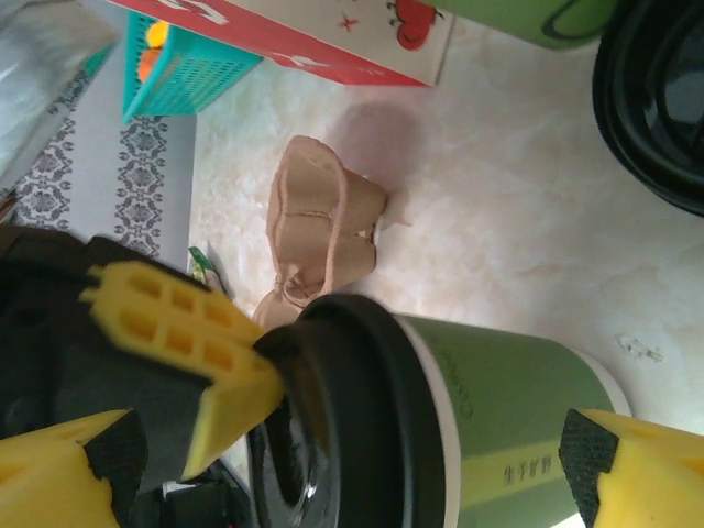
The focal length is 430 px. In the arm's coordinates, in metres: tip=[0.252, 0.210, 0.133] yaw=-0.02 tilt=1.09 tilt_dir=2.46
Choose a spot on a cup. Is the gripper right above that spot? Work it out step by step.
Cup: pixel (512, 424)
Where the gripper would land: (381, 427)
Error right in the picture ≈ 0.004 m
Error up in the picture ≈ -0.005 m
Picture right, in the arm's axes = (cos(yaw), sin(yaw)) = (cos(-0.02), sin(-0.02)) = (1.000, -0.020)
Picture up, in the arm's axes = (-sin(yaw), cos(yaw)) = (0.020, 1.000)
Move = error right × picture right + error up × picture up = 0.004 × (1.000, -0.020) + (-0.005) × (0.020, 1.000) = (0.004, -0.005) m
New position = tip + move = (0.252, 0.210) + (0.004, -0.005) = (0.256, 0.205) m
Length of the move = √(0.004² + (-0.005)²) = 0.006 m
Lined up (within 0.02 m)? 0.006 < 0.02, so yes
